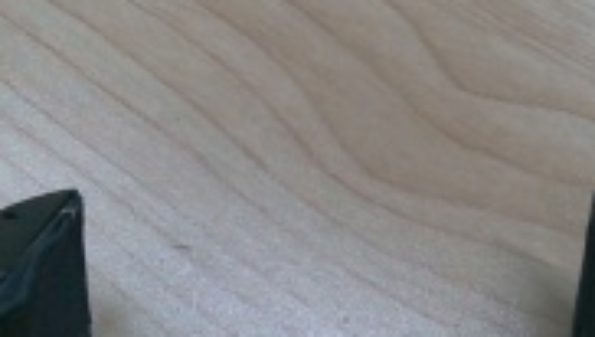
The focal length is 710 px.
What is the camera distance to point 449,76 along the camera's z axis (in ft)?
0.44

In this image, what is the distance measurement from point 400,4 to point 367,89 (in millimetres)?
22

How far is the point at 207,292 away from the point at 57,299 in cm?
3.3

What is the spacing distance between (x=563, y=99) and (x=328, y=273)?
0.06m

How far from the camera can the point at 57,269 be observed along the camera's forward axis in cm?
8.0

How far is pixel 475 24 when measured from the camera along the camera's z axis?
5.51 inches

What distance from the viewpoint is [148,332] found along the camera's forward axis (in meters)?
0.11

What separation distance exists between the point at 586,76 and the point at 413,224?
0.153 ft

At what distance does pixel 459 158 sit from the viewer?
0.12m

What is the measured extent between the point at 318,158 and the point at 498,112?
34 mm

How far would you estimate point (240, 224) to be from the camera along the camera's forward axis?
116 mm

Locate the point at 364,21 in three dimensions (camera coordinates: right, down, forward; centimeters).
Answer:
(1.3, -2.8, 13.9)

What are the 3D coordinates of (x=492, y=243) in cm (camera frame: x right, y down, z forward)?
(3.2, 1.2, 11.7)

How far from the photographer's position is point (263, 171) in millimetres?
121

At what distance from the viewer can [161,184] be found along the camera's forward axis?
0.12 meters

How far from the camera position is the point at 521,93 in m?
0.13

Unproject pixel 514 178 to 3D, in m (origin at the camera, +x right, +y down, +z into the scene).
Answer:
(0.037, 0.002, 0.124)
